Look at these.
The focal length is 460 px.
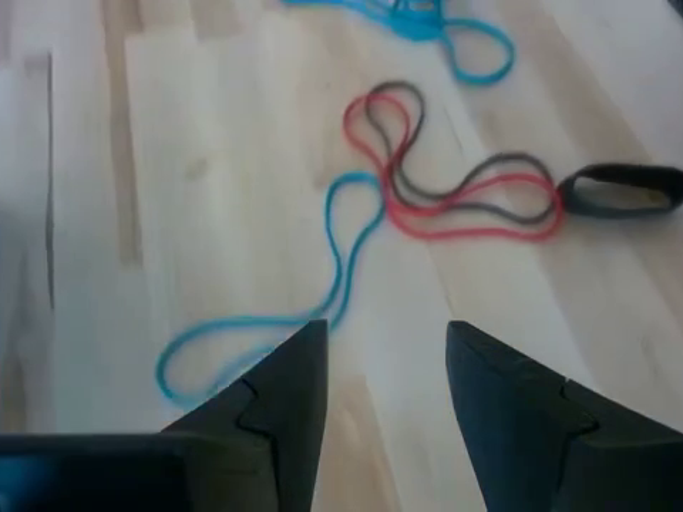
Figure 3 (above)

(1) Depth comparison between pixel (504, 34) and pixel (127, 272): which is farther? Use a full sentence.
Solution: As for pixel (504, 34) and pixel (127, 272), the farther away is pixel (504, 34).
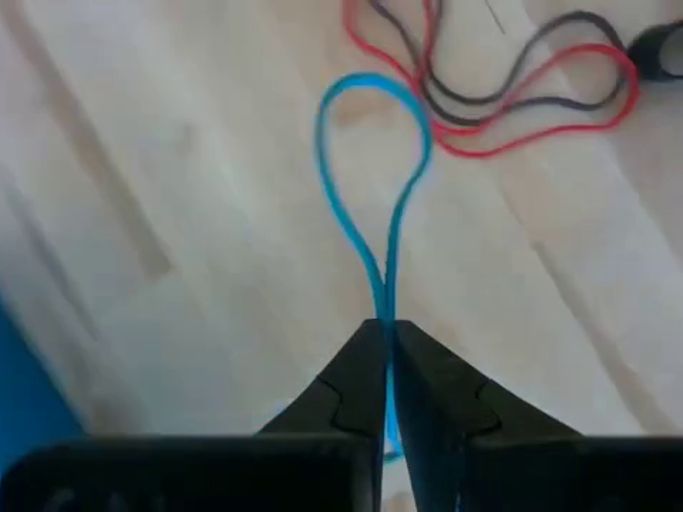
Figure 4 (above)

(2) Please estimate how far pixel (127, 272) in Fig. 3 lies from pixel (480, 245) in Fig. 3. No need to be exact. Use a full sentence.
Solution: The 3D distance between pixel (127, 272) in Fig. 3 and pixel (480, 245) in Fig. 3 comes to 167 mm.
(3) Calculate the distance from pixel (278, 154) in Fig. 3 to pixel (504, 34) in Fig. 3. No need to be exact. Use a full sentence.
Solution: The straight-line distance between pixel (278, 154) in Fig. 3 and pixel (504, 34) in Fig. 3 is 151 mm.
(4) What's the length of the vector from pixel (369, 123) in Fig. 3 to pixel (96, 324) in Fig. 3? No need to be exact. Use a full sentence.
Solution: The distance separating pixel (369, 123) in Fig. 3 and pixel (96, 324) in Fig. 3 is roughly 167 mm.
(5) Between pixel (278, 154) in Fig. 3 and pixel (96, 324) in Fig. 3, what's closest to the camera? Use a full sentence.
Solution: Of the two, pixel (278, 154) in Fig. 3 and pixel (96, 324) in Fig. 3, the one nearest the camera is pixel (96, 324) in Fig. 3.
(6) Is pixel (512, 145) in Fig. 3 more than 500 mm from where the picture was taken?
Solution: no
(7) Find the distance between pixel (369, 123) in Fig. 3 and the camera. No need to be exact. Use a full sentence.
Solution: Pixel (369, 123) in Fig. 3 sits 247 mm from the camera.
